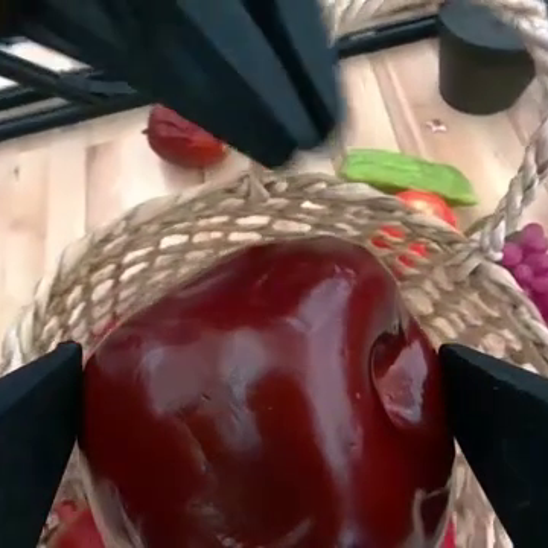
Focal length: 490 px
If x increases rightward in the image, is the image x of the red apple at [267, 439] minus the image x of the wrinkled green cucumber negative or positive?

negative

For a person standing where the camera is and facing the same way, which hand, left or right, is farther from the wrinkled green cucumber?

left

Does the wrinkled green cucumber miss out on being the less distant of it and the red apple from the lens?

yes

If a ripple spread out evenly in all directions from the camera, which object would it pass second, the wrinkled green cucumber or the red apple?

the wrinkled green cucumber

